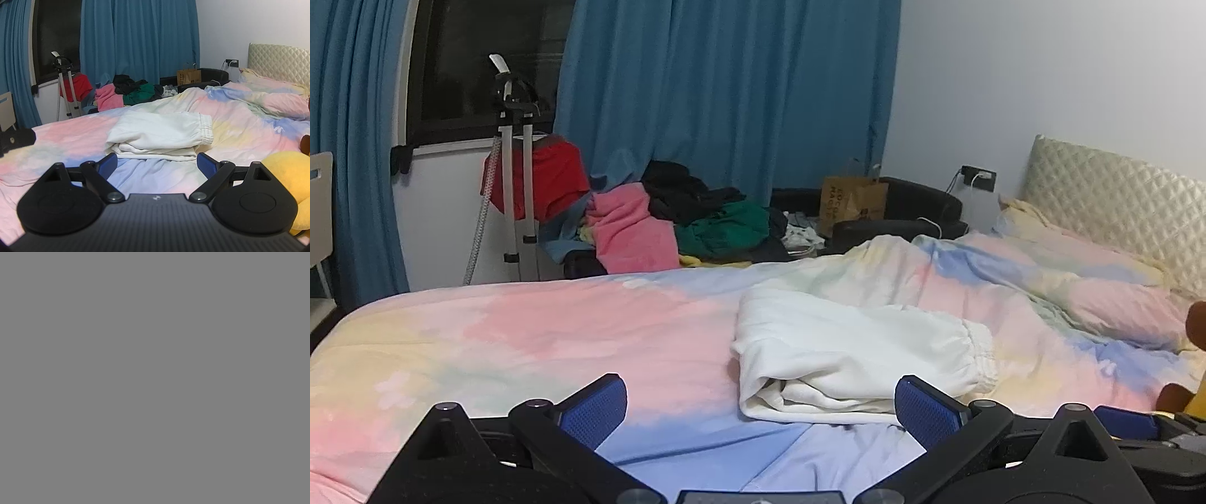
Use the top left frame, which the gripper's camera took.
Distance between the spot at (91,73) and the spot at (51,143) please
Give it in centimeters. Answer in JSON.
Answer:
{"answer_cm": 126}
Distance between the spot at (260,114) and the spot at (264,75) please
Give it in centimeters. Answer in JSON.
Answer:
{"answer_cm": 74}
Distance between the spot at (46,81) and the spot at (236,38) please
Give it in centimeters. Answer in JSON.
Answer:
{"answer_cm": 246}
